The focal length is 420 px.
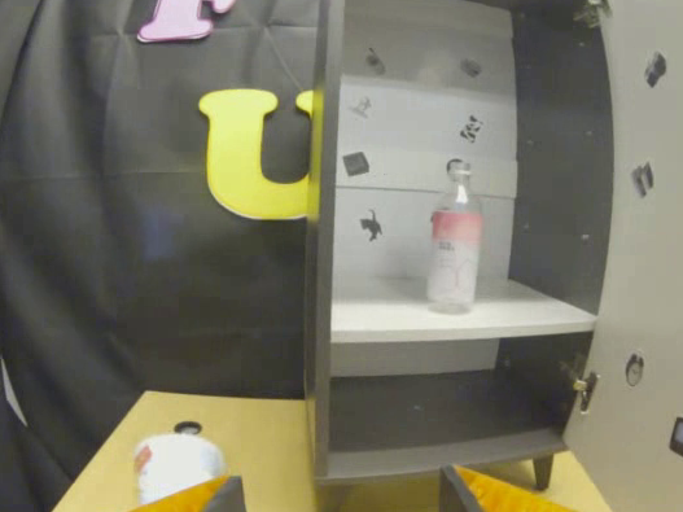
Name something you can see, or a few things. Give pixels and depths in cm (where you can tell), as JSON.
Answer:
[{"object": "cabinet", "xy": [345, 188]}, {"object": "bottle", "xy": [452, 240], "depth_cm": 48.3}]

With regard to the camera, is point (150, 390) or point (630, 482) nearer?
point (630, 482)

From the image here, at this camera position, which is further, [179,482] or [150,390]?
[150,390]

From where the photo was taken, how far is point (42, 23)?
0.683 m

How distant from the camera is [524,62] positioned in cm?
63.5

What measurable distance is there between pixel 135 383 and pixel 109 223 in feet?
1.382

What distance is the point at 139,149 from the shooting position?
778mm

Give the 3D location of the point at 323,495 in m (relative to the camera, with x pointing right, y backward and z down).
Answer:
(-0.025, -0.478, 0.372)

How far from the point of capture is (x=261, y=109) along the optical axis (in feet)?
2.639

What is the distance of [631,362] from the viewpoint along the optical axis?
0.380 m

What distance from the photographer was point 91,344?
2.640ft

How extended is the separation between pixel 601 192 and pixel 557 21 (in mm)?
347

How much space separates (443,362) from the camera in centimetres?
73.5

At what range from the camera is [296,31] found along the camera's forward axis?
81.4 centimetres

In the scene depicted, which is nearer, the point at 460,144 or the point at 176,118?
the point at 460,144

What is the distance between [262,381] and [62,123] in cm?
81.6

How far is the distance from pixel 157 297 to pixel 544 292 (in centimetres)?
74.9

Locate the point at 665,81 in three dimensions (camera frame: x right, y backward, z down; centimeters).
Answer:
(35.9, -31.3, -22.7)
